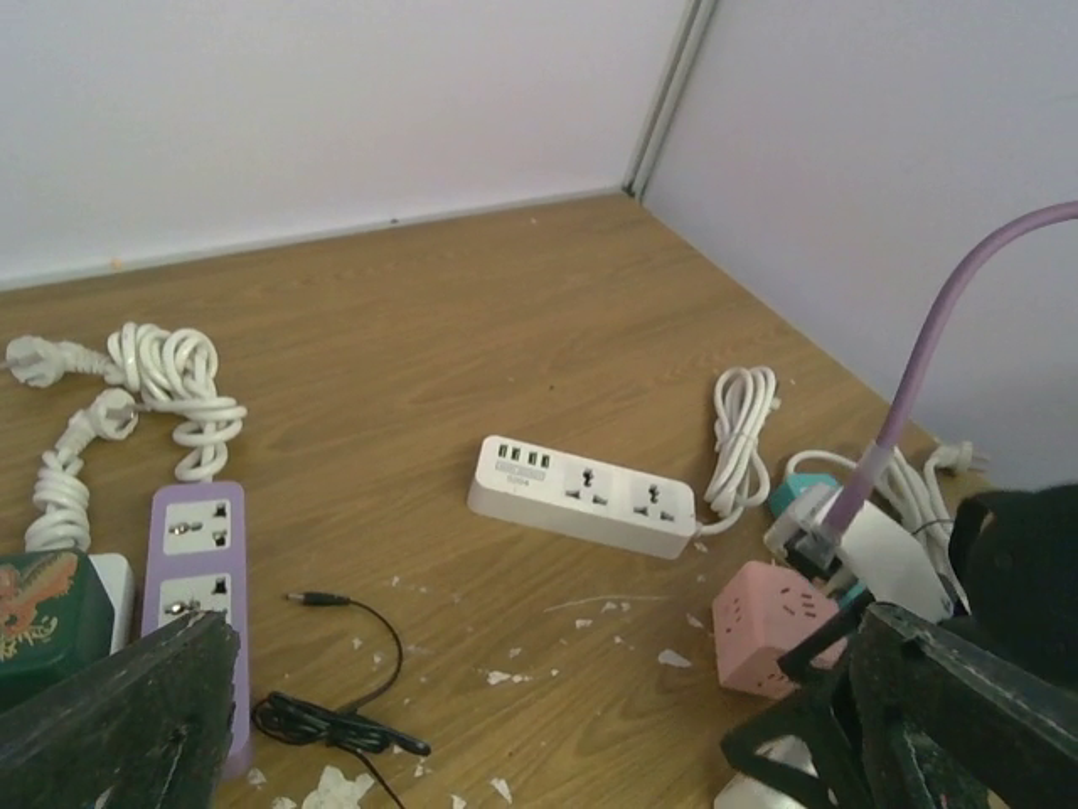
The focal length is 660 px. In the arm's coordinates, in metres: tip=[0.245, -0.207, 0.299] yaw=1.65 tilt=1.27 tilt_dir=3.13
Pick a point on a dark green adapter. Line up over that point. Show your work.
Dark green adapter: pixel (54, 599)
Going straight down, the gripper lands: below the picture
Gap right in the picture ≈ -0.156 m
Gap up in the picture ≈ 0.100 m
Picture right, in the arm's axes = (cos(yaw), sin(yaw)) = (cos(1.65), sin(1.65)) = (-0.079, 0.997)
Picture up, in the arm's axes = (-sin(yaw), cos(yaw)) = (-0.997, -0.079)
Move = gap right · picture right + gap up · picture up = -0.156 · (-0.079, 0.997) + 0.100 · (-0.997, -0.079) = (-0.087, -0.163) m
Goal = tip + move = (0.245, -0.207) + (-0.087, -0.163) = (0.158, -0.370) m
Distance to move = √((-0.087)² + (-0.163)²) = 0.185 m
Already lined up (within 0.02 m)? 0.185 ≥ 0.02, so no
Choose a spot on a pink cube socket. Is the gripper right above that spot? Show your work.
Pink cube socket: pixel (768, 607)
Going straight down, the gripper lands: below the picture
Gap right in the picture ≈ 0.201 m
Gap up in the picture ≈ 0.160 m
Picture right, in the arm's axes = (cos(yaw), sin(yaw)) = (cos(1.65), sin(1.65)) = (-0.079, 0.997)
Picture up, in the arm's axes = (-sin(yaw), cos(yaw)) = (-0.997, -0.079)
Move = gap right · picture right + gap up · picture up = 0.201 · (-0.079, 0.997) + 0.160 · (-0.997, -0.079) = (-0.175, 0.188) m
Goal = tip + move = (0.245, -0.207) + (-0.175, 0.188) = (0.070, -0.019) m
Distance to move = √((-0.175)² + 0.188²) = 0.257 m
Lined up (within 0.02 m)? 0.257 ≥ 0.02, so no
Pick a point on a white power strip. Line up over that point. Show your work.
White power strip: pixel (526, 484)
Going straight down, the gripper lands: below the picture
Gap right in the picture ≈ 0.058 m
Gap up in the picture ≈ 0.249 m
Picture right, in the arm's axes = (cos(yaw), sin(yaw)) = (cos(1.65), sin(1.65)) = (-0.079, 0.997)
Picture up, in the arm's axes = (-sin(yaw), cos(yaw)) = (-0.997, -0.079)
Move = gap right · picture right + gap up · picture up = 0.058 · (-0.079, 0.997) + 0.249 · (-0.997, -0.079) = (-0.253, 0.038) m
Goal = tip + move = (0.245, -0.207) + (-0.253, 0.038) = (-0.008, -0.169) m
Distance to move = √((-0.253)² + 0.038²) = 0.256 m
Already lined up (within 0.02 m)? 0.256 ≥ 0.02, so no
